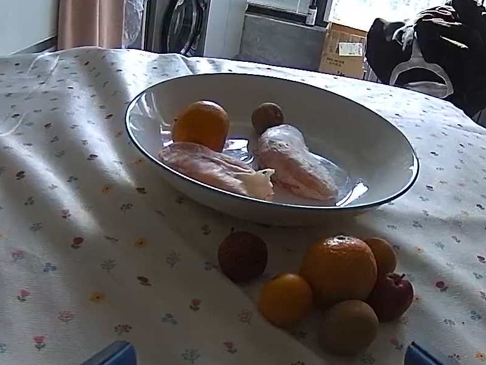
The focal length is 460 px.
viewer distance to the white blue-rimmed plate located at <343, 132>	37.2 cm
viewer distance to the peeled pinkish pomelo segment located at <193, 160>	26.8 cm
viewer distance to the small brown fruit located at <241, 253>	23.2 cm
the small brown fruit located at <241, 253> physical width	2.6 cm
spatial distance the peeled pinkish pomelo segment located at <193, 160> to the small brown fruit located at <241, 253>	7.3 cm
